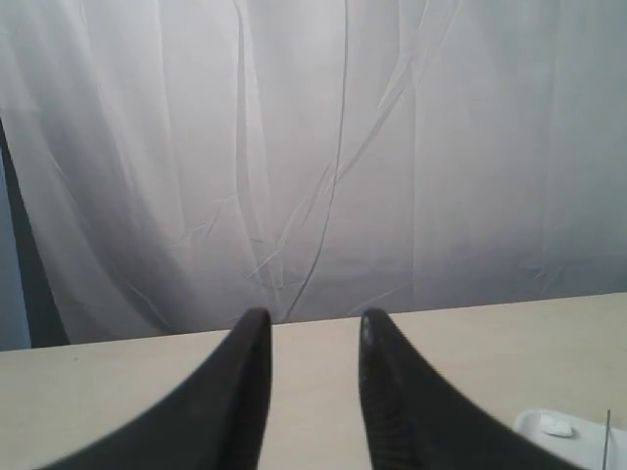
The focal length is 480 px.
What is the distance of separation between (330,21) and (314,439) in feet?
1.907

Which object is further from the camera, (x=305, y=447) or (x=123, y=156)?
(x=123, y=156)

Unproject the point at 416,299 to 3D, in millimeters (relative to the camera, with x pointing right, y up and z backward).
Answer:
(193, -158, -888)

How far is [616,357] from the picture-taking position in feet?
1.994

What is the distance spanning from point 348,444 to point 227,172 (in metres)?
0.477

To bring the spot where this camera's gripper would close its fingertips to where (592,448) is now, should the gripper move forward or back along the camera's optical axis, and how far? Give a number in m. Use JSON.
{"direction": "forward", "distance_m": 0.317}

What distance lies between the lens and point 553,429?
0.463 metres

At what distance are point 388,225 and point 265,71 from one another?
33.4 cm

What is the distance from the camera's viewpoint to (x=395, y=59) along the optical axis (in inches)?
30.43

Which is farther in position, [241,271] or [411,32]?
[241,271]

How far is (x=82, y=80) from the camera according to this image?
74.4cm

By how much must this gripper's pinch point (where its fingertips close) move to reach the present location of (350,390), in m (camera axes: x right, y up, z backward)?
(0.041, -0.167, -0.424)

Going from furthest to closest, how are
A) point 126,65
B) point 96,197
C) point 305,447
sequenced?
point 96,197
point 126,65
point 305,447

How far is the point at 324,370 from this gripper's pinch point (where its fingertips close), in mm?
490

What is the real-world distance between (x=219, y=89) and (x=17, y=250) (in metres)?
0.441

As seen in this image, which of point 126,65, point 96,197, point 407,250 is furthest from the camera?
point 407,250

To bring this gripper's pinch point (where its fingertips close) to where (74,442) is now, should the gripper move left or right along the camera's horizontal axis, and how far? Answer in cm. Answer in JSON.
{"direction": "left", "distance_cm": 22.7}

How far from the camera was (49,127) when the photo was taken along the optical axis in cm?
76.6

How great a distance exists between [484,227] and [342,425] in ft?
1.682

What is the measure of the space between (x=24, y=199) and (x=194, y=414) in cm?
86.1

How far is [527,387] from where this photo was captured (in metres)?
0.547

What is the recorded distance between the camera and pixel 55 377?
576 mm

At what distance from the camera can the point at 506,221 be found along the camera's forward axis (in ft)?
2.866

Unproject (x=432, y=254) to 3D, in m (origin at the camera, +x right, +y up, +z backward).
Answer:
(0.218, -0.074, -0.871)

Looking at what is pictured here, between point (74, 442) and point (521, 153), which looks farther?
point (521, 153)

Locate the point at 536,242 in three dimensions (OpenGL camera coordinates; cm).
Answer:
(41.2, -5.3, -89.1)

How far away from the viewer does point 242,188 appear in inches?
31.79
